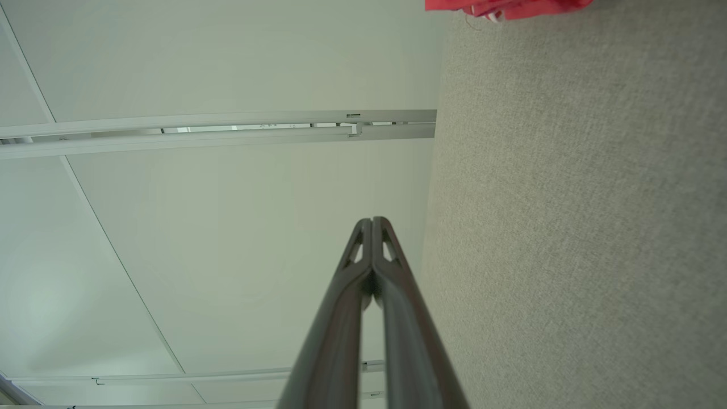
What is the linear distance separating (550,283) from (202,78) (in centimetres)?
79.6

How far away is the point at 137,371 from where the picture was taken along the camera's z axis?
112.6 cm

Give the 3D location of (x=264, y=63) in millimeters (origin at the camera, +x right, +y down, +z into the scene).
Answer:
(-238, -332, 666)

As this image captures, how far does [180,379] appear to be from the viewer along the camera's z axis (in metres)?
1.153

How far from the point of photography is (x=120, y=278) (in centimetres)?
90.0

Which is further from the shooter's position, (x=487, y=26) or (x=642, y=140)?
(x=487, y=26)

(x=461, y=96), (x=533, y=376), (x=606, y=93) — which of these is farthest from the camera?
(x=461, y=96)

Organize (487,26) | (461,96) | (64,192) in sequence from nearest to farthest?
(487,26) → (461,96) → (64,192)

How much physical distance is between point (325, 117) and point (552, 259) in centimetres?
64.2

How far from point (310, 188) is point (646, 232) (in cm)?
74.1

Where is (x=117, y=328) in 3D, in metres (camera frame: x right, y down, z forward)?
(-0.918, 0.468, 1.005)

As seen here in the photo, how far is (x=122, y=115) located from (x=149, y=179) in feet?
0.573

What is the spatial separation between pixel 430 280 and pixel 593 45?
375 millimetres

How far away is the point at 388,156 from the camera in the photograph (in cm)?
77.8

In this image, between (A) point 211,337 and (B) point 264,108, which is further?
(A) point 211,337

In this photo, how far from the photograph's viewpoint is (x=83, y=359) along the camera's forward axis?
1.078 m

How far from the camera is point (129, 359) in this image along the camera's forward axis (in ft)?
3.570

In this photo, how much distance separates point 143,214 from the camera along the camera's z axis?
0.807 metres

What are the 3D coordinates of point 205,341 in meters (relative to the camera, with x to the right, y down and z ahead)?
(-0.601, 0.528, 1.050)

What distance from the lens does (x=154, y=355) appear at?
1085mm

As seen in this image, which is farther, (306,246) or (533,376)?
(306,246)

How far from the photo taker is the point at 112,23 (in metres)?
0.608

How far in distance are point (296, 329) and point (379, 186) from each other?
65.8cm
